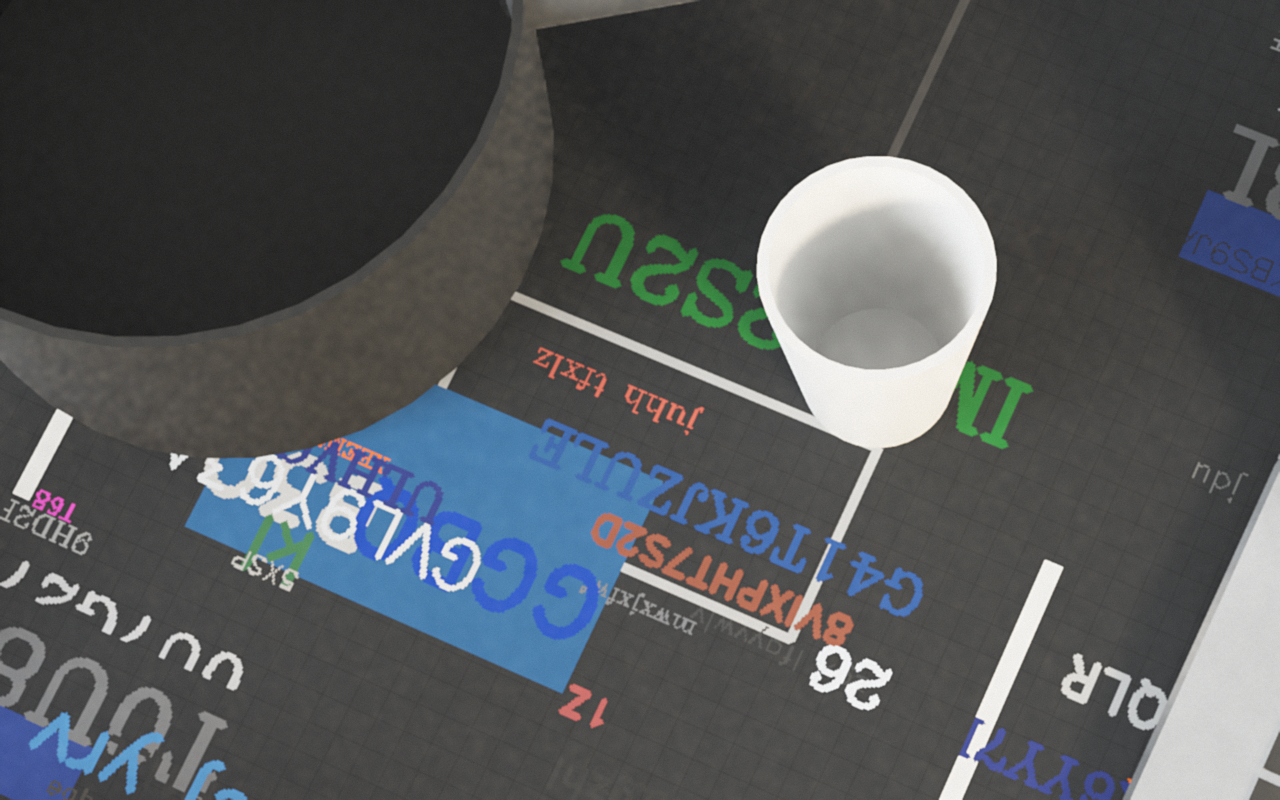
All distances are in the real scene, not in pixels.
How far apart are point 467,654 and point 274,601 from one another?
0.06 metres

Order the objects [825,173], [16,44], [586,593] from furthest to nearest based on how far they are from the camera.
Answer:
[16,44], [586,593], [825,173]

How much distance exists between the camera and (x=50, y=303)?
1009 mm

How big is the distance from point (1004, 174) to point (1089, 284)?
0.04 meters

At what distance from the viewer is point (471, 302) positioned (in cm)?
96.6

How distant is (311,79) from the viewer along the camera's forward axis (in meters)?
1.02

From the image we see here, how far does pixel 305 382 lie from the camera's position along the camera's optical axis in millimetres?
936

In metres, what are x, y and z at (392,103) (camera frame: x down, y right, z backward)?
(-0.092, -0.077, -1.021)

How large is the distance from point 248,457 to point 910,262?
0.21 meters

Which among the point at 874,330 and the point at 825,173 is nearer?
the point at 825,173

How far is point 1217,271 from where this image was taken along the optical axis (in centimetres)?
98.9

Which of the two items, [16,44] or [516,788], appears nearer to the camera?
[516,788]

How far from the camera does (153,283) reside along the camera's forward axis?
1008 mm

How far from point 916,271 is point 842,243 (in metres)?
0.03

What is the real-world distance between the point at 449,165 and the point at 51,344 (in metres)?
0.17

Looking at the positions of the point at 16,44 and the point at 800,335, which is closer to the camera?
the point at 800,335

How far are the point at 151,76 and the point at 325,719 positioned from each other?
0.21m

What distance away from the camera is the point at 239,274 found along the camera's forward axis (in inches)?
39.65

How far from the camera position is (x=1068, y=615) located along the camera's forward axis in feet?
3.15

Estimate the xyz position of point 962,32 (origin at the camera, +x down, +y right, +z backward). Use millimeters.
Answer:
(-114, 100, -1018)

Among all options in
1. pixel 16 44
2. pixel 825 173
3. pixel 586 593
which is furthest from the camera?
pixel 16 44

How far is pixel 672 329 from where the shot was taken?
996 millimetres

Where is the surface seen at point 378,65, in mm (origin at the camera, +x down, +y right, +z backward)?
(-104, -82, -1025)
